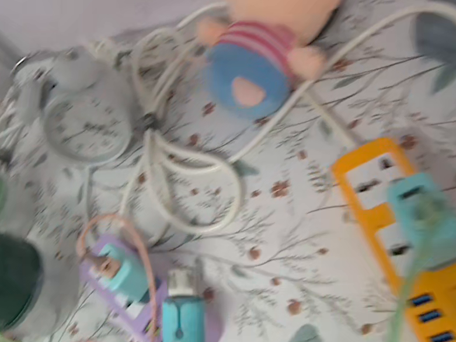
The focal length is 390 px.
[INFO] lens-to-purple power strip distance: 34.9 cm
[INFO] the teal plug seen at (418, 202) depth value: 21.9 cm
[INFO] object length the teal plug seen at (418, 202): 5.2 cm
